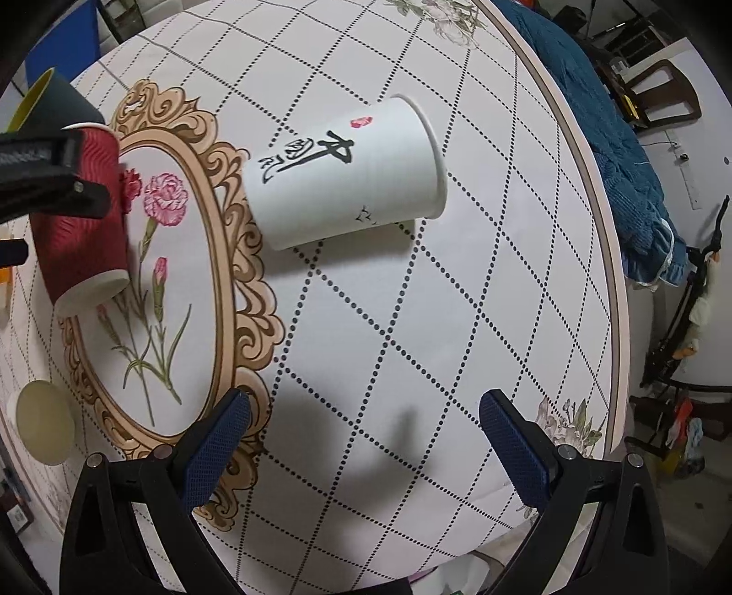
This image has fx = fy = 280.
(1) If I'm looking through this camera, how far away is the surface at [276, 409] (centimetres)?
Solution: Its depth is about 17.0 cm.
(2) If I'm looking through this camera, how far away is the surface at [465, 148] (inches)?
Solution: Maybe 7.1 in.
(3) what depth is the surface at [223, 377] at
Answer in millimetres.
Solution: I'd estimate 164 mm.
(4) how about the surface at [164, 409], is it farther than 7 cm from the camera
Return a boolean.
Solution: True
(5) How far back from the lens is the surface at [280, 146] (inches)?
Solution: The depth is 4.5 in.
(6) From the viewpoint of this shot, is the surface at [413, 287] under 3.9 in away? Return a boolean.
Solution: False
